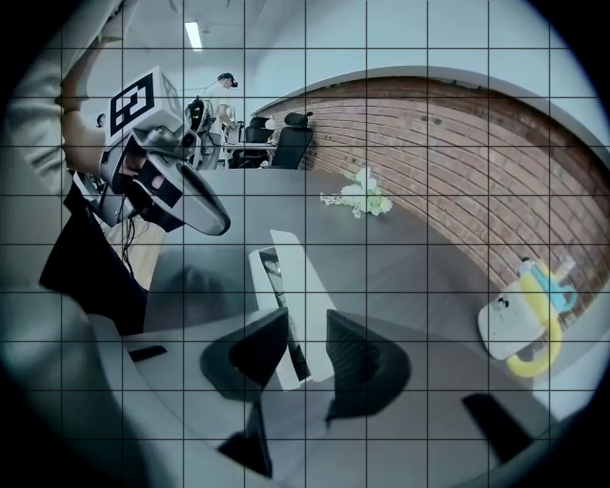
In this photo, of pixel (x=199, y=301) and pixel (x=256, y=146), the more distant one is pixel (x=256, y=146).
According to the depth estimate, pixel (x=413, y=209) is 63 cm from the camera.
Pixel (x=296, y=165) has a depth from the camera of 121 cm.
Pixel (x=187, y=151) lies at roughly 13 cm from the camera.
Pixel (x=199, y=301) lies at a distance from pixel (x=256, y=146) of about 199 cm.
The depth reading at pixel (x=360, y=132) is 78 cm.
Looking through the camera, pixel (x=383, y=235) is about 33 cm away.
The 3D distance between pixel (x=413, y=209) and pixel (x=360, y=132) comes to 60 cm.
